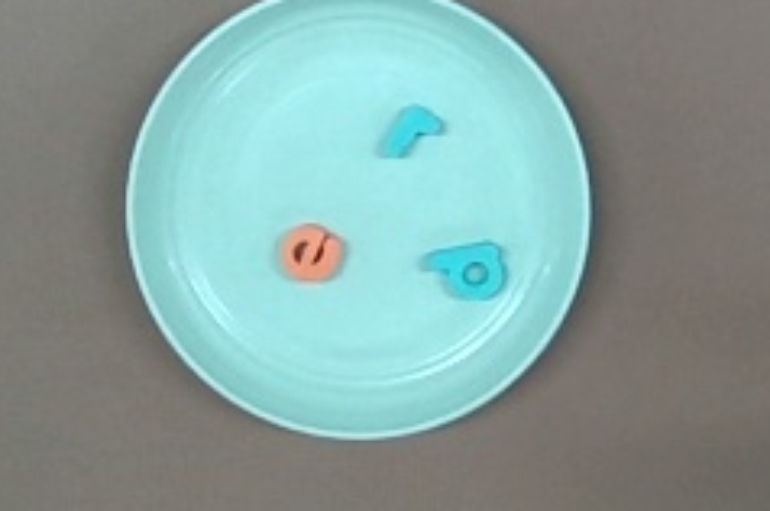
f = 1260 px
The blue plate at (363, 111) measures 20 cm across.
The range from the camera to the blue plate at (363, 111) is 55 cm.
